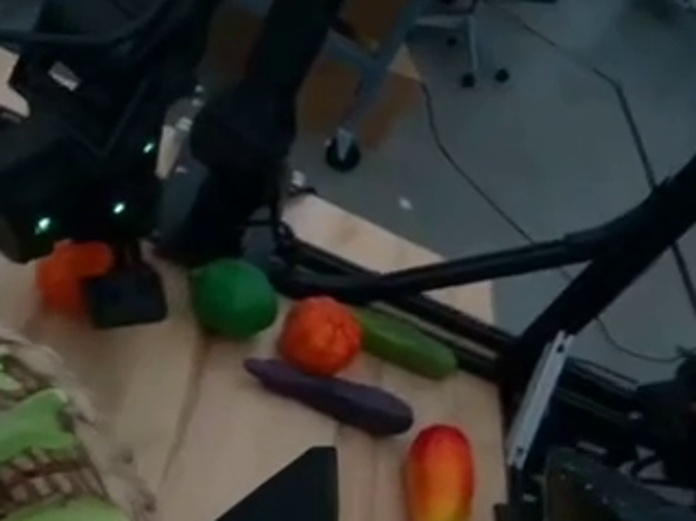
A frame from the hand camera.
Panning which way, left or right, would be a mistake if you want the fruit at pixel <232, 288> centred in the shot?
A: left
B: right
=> B
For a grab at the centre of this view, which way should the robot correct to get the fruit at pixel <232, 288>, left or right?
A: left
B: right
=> A
